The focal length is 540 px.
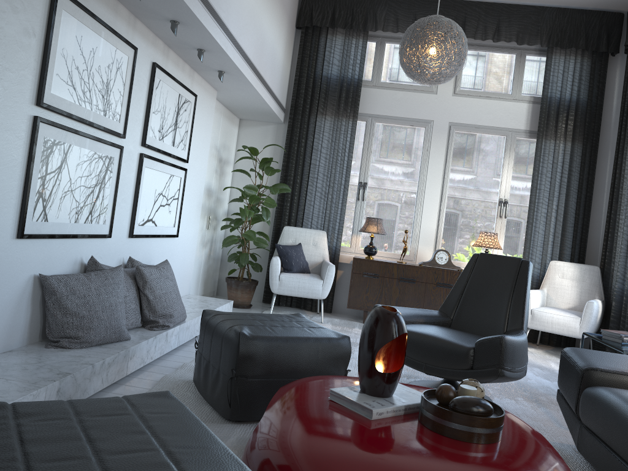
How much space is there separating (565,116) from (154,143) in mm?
3979

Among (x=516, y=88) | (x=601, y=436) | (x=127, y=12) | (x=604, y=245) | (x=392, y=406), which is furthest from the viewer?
(x=516, y=88)

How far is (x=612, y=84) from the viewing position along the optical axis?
5.39 meters

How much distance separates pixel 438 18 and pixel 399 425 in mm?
3215

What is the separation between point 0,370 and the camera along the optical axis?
2053 millimetres

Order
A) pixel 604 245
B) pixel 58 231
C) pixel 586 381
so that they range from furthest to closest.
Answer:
pixel 604 245 > pixel 58 231 > pixel 586 381

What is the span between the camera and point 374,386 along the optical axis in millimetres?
1697

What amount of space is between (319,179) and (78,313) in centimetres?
335

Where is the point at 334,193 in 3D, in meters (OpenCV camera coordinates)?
(0.21, -0.21, 5.55)

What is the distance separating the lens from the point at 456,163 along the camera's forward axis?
555 centimetres

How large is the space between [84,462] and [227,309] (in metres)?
3.44

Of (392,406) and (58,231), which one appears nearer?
(392,406)

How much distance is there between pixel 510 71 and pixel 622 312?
2.54 metres

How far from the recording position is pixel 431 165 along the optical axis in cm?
556

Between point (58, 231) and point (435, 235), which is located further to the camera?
point (435, 235)

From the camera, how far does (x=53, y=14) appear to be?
230cm

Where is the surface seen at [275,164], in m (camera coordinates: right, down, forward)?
(-0.41, -0.52, 5.74)

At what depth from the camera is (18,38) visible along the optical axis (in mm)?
2143

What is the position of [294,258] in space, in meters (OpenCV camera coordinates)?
(-0.18, 0.42, 5.05)

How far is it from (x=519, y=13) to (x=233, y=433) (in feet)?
16.0

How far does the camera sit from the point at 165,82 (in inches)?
139

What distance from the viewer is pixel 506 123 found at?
5.49 m
